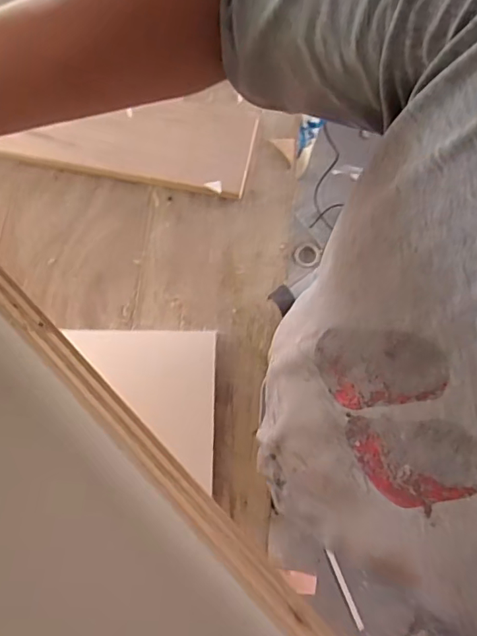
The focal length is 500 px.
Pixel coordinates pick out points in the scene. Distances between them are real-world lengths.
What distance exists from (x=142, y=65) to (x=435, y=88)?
0.588 feet

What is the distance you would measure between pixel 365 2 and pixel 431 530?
25.6cm

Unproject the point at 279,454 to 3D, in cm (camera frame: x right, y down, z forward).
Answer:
(3.7, 12.5, 45.6)

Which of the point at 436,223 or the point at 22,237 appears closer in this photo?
the point at 436,223

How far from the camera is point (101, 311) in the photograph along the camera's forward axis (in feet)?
2.188

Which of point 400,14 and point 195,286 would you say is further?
point 195,286

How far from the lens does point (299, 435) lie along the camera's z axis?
15.61 inches

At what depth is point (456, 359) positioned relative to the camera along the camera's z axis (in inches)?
8.53

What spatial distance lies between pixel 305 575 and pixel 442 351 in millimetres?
461

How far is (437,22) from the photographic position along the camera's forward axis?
0.204 m

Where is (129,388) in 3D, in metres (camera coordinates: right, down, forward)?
(-0.130, 0.085, 0.609)

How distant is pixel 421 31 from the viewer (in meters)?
0.210

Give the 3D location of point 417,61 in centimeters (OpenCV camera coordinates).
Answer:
(8.0, -11.4, 22.1)

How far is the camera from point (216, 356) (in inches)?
25.16

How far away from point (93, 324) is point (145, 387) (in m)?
0.117

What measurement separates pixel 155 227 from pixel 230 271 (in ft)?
0.417

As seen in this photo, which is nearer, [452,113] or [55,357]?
[452,113]

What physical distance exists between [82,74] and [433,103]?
0.188 metres

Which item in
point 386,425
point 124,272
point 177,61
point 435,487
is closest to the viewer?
point 435,487

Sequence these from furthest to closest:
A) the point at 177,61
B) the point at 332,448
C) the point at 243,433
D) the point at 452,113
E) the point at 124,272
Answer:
the point at 124,272 > the point at 243,433 > the point at 332,448 > the point at 177,61 > the point at 452,113

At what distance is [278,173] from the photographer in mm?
722

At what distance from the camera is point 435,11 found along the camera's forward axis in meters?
0.204

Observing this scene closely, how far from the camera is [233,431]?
0.619 m
